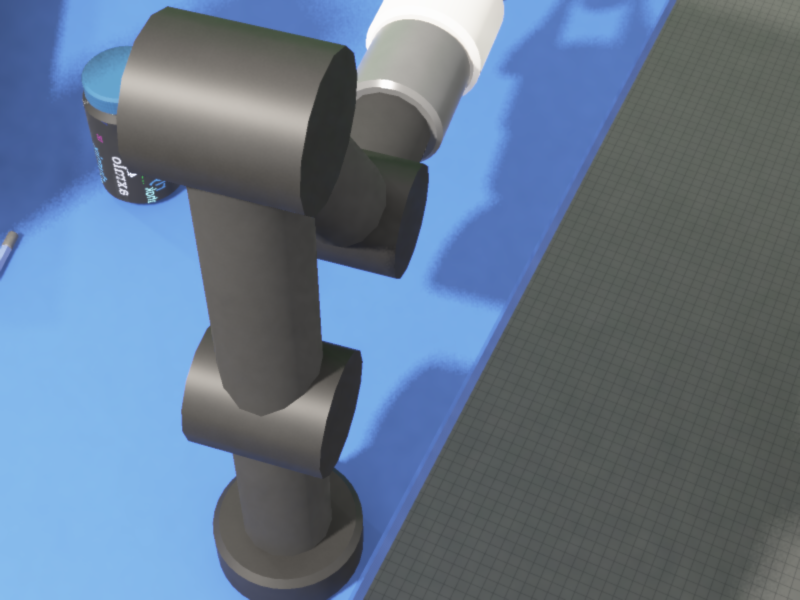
Q: Is distance camera to the surface at (435,87) smaller than 50 centimetres?
A: no
Q: Depth to the surface at (769,14), please. Round it. Say it as you would aloud.
A: two hundred twenty-two centimetres
Q: Which lies at a shorter distance from the camera: the surface at (298,581) or the surface at (234,414)?
A: the surface at (234,414)
